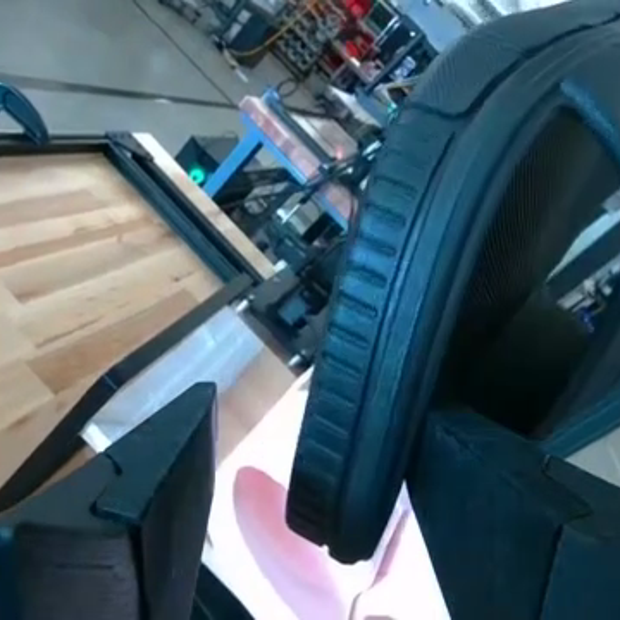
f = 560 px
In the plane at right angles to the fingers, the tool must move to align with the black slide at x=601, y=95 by 4.3 cm right and 5.8 cm up.
